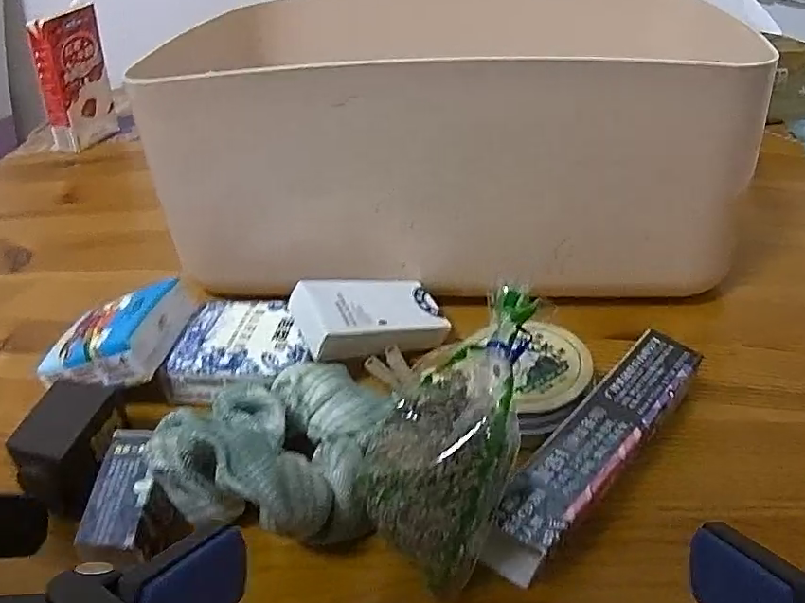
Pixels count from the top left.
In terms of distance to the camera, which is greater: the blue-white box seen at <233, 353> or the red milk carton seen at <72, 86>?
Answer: the red milk carton
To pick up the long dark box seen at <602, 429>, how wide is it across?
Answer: about 2.5 centimetres
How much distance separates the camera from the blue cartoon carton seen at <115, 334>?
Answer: about 25.4 centimetres
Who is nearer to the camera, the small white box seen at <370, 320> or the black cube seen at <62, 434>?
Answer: the black cube
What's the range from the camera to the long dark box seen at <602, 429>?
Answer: about 23.0 centimetres
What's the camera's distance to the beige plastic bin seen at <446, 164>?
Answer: about 27.1 centimetres
